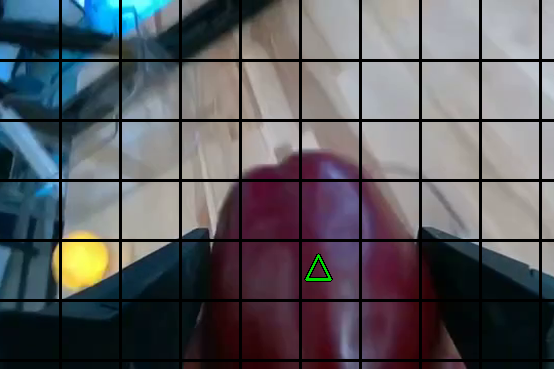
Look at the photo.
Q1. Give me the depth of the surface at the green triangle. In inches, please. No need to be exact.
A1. 3 inches

